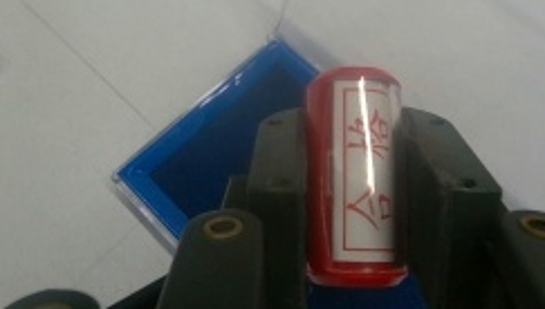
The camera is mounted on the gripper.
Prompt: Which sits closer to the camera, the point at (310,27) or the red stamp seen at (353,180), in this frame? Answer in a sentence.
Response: When the point at (310,27) and the red stamp seen at (353,180) are compared by distance to the camera, the closer is the red stamp seen at (353,180).

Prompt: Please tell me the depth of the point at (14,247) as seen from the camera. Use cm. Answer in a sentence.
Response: In this image, the depth of the point at (14,247) is roughly 19.2 centimetres.

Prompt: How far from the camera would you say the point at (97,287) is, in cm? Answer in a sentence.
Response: The point at (97,287) appears at a camera distance of 18.5 centimetres.

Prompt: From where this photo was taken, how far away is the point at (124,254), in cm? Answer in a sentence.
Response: The camera sees the point at (124,254) at a depth of 18.9 centimetres.

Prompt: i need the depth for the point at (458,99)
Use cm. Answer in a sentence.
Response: The estimated depth of the point at (458,99) from the camera is 20.3 centimetres.

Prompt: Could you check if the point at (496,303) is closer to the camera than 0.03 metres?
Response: No

